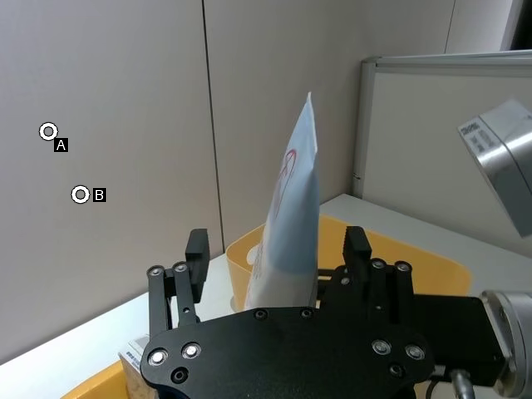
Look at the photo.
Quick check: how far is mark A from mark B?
93mm

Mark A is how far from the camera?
390mm

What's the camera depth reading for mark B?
446mm

